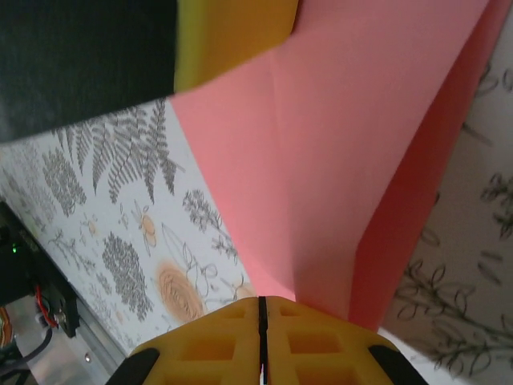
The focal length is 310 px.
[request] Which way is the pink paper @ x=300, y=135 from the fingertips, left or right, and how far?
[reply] It's 1.1 cm to the right.
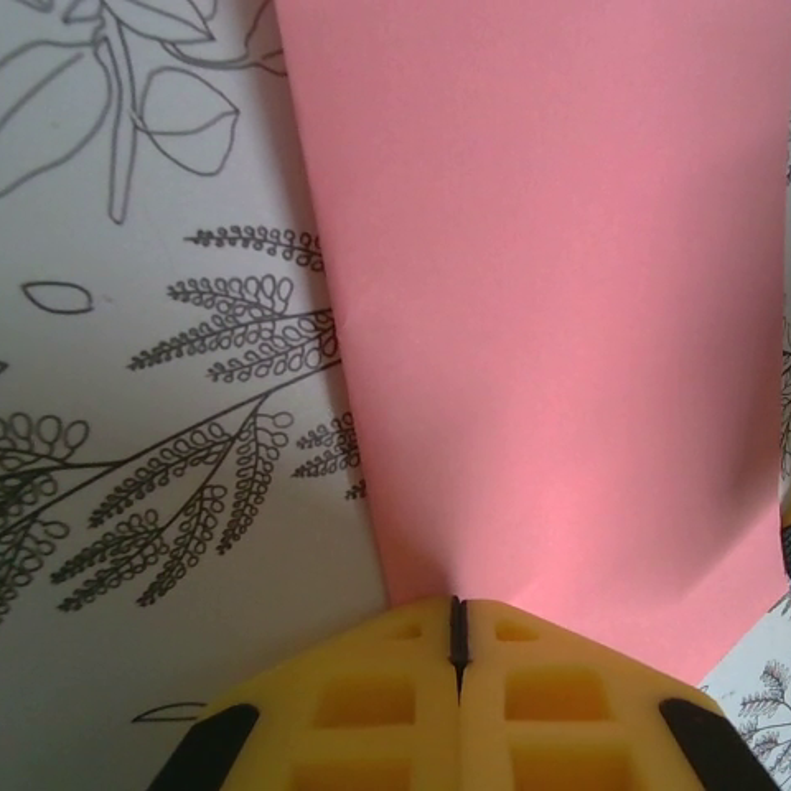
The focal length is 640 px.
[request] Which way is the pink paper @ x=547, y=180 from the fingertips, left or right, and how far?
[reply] It's 1.2 cm to the right.
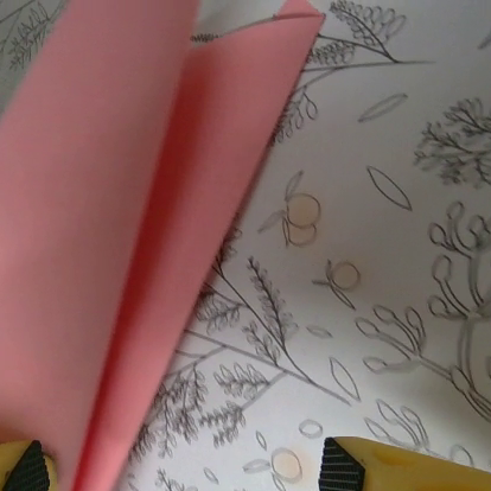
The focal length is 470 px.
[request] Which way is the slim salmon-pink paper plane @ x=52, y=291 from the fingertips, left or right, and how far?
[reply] It's 3.1 cm to the left.
